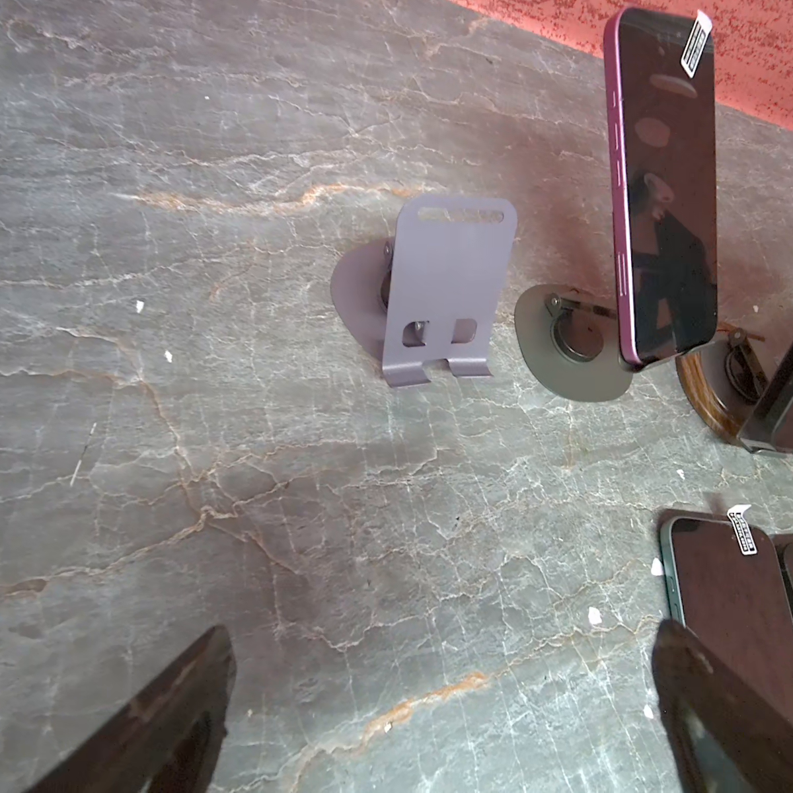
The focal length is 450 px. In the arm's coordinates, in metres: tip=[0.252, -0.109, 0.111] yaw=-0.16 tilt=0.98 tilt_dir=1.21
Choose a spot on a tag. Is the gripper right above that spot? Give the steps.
Tag: pixel (736, 510)
Spot straight below the gripper: (364, 650)
Offset right in the picture ≈ 0.204 m
Offset up in the picture ≈ 0.064 m
Picture right, in the arm's axes = (cos(yaw), sin(yaw)) = (cos(-0.16), sin(-0.16)) = (0.987, -0.159)
Picture up, in the arm's axes = (-sin(yaw), cos(yaw)) = (0.159, 0.987)
Move = offset right · picture right + offset up · picture up = 0.204 · (0.987, -0.159) + 0.064 · (0.159, 0.987) = (0.212, 0.031) m
New position = tip + move = (0.252, -0.109) + (0.212, 0.031) = (0.464, -0.078) m
Length of the move = √(0.212² + 0.031²) = 0.214 m
Lined up (within 0.02 m)? 0.214 ≥ 0.02, so no
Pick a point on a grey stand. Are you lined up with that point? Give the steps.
Grey stand: pixel (415, 287)
Spot straight below the gripper: (364, 650)
Offset right in the picture ≈ 0.004 m
Offset up in the picture ≈ 0.136 m
Picture right, in the arm's axes = (cos(yaw), sin(yaw)) = (cos(-0.16), sin(-0.16)) = (0.987, -0.159)
Picture up, in the arm's axes = (-sin(yaw), cos(yaw)) = (0.159, 0.987)
Move = offset right · picture right + offset up · picture up = 0.004 · (0.987, -0.159) + 0.136 · (0.159, 0.987) = (0.026, 0.134) m
New position = tip + move = (0.252, -0.109) + (0.026, 0.134) = (0.278, 0.025) m
Length of the move = √(0.026² + 0.134²) = 0.136 m
Lined up (within 0.02 m)? 0.136 ≥ 0.02, so no
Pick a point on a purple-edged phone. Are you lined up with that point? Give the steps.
Purple-edged phone: pixel (657, 47)
Spot straight below the gripper: (364, 650)
Offset right in the picture ≈ 0.093 m
Offset up in the picture ≈ 0.221 m
Picture right, in the arm's axes = (cos(yaw), sin(yaw)) = (cos(-0.16), sin(-0.16)) = (0.987, -0.159)
Picture up, in the arm's axes = (-sin(yaw), cos(yaw)) = (0.159, 0.987)
Move = offset right · picture right + offset up · picture up = 0.093 · (0.987, -0.159) + 0.221 · (0.159, 0.987) = (0.127, 0.203) m
New position = tip + move = (0.252, -0.109) + (0.127, 0.203) = (0.379, 0.094) m
Length of the move = √(0.127² + 0.203²) = 0.239 m
Lined up (within 0.02 m)? 0.239 ≥ 0.02, so no
